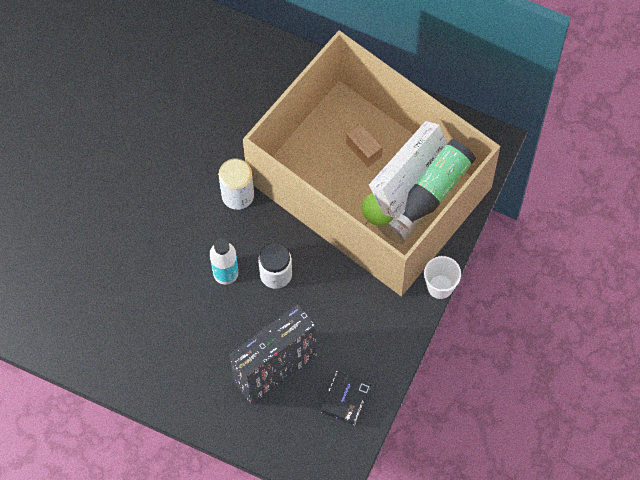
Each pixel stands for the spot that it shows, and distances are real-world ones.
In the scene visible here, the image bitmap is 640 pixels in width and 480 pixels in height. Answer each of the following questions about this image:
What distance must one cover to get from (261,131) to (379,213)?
28.2 centimetres

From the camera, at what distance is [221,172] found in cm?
380.1

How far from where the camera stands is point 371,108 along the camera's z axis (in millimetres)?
3975

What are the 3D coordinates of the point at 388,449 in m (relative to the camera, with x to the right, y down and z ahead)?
(0.160, 0.491, 4.484)

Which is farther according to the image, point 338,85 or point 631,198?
point 631,198

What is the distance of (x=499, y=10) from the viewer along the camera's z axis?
12.257 ft

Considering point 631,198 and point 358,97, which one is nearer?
point 358,97

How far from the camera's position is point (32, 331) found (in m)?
3.819

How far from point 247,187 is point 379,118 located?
1.126 feet

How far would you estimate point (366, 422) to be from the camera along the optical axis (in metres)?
3.751

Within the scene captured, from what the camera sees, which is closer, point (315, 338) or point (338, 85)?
point (315, 338)

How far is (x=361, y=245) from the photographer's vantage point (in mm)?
3746

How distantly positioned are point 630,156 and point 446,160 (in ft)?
3.761

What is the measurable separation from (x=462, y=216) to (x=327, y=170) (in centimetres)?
29.9

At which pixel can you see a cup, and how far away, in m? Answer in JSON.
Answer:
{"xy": [442, 276], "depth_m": 3.848}

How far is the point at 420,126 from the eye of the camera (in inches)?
153.25

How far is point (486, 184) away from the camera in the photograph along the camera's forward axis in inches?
151.36

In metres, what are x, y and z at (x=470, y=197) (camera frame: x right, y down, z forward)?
(0.298, -0.084, 3.786)
